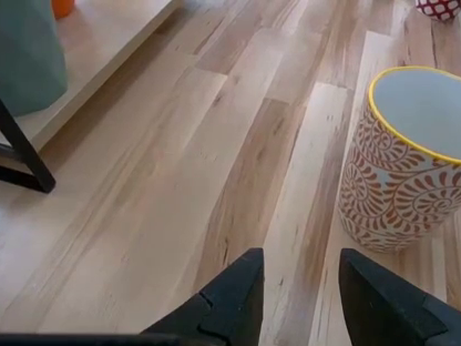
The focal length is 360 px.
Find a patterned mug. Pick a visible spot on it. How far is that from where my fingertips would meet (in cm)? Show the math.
Where the fingertips would meet: at (307, 266), depth: about 11.0 cm
Patterned mug: at (421, 155), depth: about 17.9 cm
Forward = object depth - fingertip depth = 17.9 - 11.0 = 6.9 cm
Right of the fingertips: about 6.4 cm
Down from the fingertips: about -4.3 cm
Straight-line distance = sqrt(forward^2 + right^2 + down^2) = sqrt(6.9^2 + 6.4^2 + (-4.3)^2) = 10.3 cm
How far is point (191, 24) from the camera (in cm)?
42.6
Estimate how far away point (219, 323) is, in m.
0.06
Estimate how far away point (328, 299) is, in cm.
23.6
